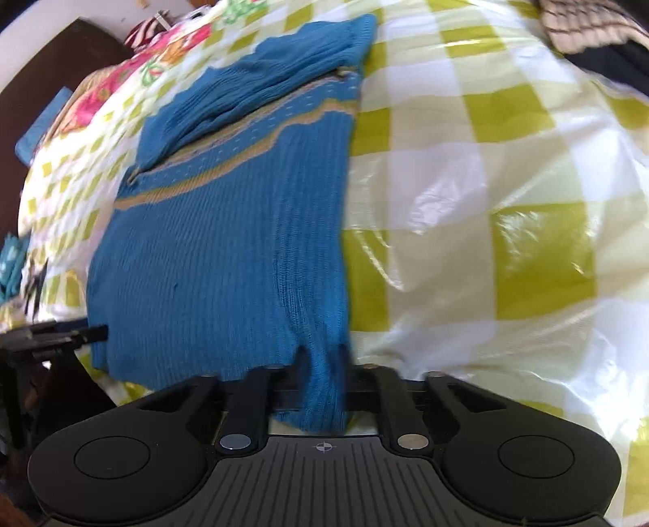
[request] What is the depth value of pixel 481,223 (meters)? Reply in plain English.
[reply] Roughly 0.135 m from the viewpoint.
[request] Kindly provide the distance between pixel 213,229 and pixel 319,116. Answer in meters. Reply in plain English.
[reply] I get 0.120 m.
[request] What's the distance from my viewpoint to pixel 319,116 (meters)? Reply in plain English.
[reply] The camera is 0.209 m from pixel 319,116.
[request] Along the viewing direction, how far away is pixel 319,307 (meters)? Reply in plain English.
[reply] Around 0.159 m.
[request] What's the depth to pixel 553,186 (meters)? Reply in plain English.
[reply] Around 0.117 m.
